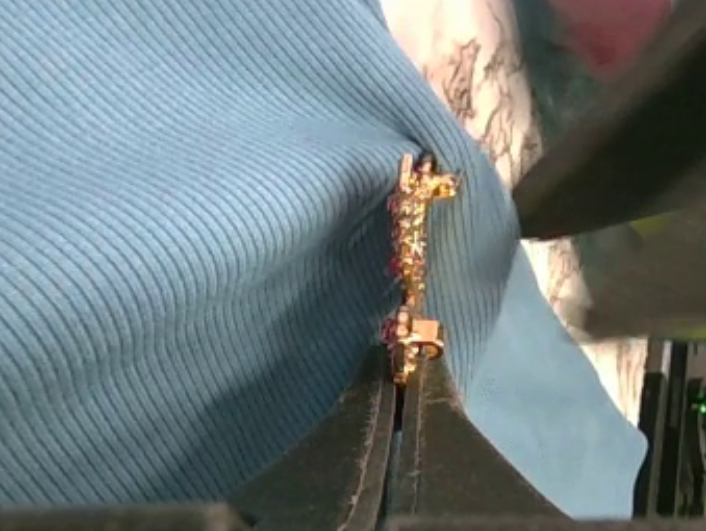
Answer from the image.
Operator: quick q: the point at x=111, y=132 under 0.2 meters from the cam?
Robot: yes
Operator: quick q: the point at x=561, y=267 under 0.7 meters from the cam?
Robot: yes
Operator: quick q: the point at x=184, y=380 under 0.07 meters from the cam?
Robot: no
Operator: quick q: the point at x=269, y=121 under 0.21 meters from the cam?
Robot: yes
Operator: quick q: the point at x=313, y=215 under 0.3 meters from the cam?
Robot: yes
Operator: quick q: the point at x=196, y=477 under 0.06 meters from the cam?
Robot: no
